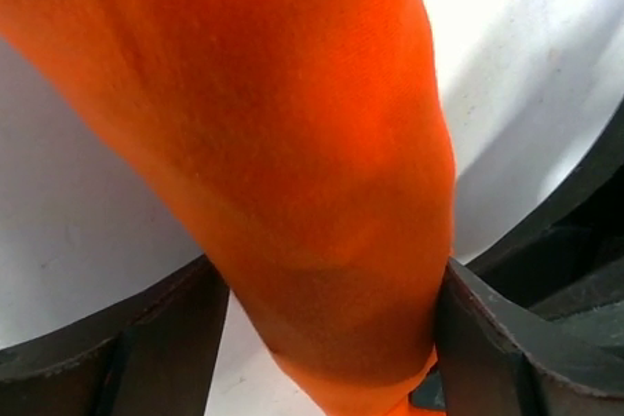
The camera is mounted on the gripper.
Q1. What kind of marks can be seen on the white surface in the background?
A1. Small dark specks

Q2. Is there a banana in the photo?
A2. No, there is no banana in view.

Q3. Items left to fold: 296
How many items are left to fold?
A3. 296 items

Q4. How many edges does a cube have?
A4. 12 edges

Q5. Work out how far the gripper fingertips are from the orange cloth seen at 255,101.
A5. Approximately 0.069 meters.

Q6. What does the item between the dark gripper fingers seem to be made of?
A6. It seems to be made of soft woven fabric.

